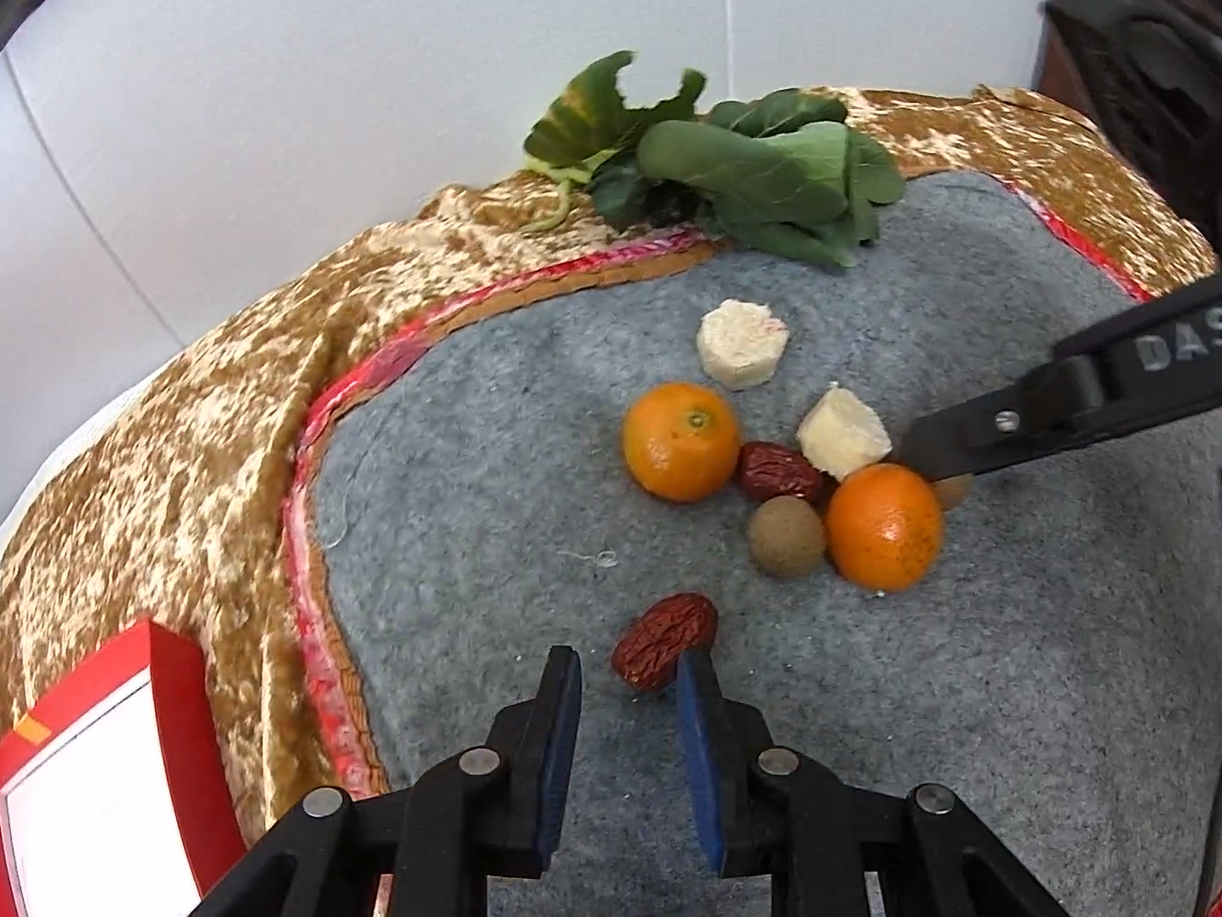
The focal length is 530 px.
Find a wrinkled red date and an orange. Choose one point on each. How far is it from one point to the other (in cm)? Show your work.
Wrinkled red date: pixel (679, 623), depth ~ 13.1 cm
Orange: pixel (679, 435), depth ~ 13.9 cm
Difference across the image ~ 4.9 cm
Depth difference = 13.9 - 13.1 = 0.8 cm
Total distance = sqrt(difference across the image**2 + depth difference**2) = sqrt(4.9**2 + 0.8**2) = 5.0 cm
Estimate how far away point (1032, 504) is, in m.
0.14
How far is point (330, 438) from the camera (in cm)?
16.5
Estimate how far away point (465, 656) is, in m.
0.14
